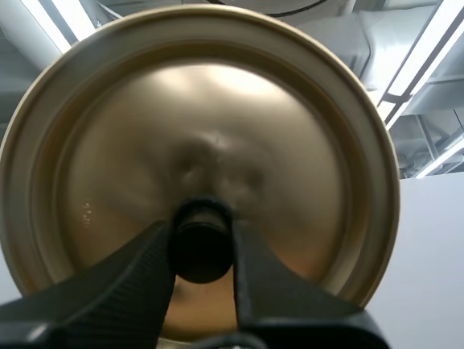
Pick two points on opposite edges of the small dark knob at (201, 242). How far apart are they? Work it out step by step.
Physical size ≈ 3.5 cm
Endpoints: (201, 198), (201, 283)
Size in the image = 283 - 198 = 85 px
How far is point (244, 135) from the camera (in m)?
0.143
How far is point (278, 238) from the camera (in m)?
0.150
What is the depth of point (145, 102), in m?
0.140
